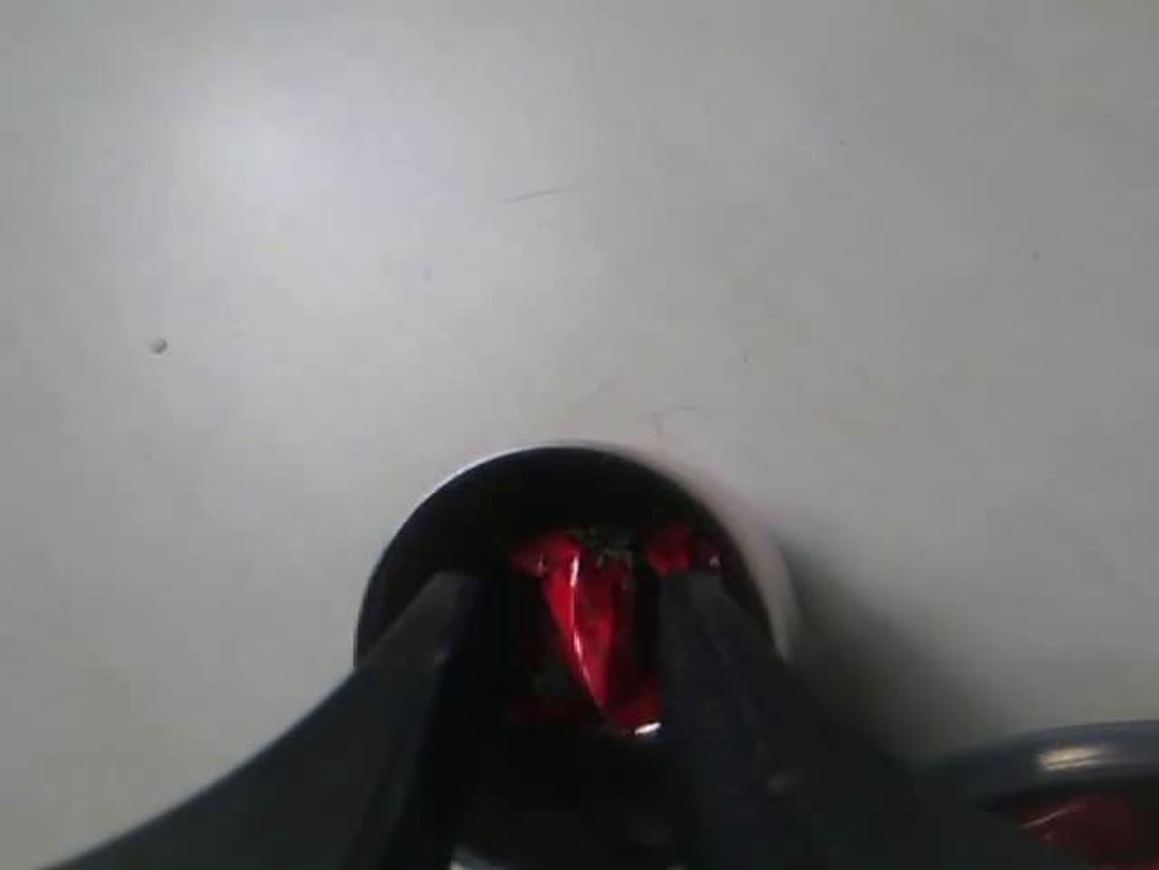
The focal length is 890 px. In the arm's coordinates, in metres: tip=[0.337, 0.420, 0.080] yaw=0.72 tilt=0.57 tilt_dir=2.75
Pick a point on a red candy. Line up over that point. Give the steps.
Red candy: pixel (596, 618)
Where the gripper would land: (631, 611)
Gap right in the image ≈ -0.006 m
Gap up in the image ≈ -0.002 m
Image right, in the arm's axes = (cos(yaw), sin(yaw)) = (cos(0.72), sin(0.72)) = (0.752, 0.659)
Image up, in the arm's axes = (-sin(yaw), cos(yaw)) = (-0.659, 0.752)
Move = gap right × image right + gap up × image up = -0.006 × (0.752, 0.659) + (-0.002) × (-0.659, 0.752) = (-0.003, -0.005) m
New position = tip + move = (0.337, 0.420) + (-0.003, -0.005) = (0.334, 0.415) m
Distance to move = √((-0.003)² + (-0.005)²) = 0.006 m
Already lined up (within 0.02 m)? 0.006 < 0.02, so yes
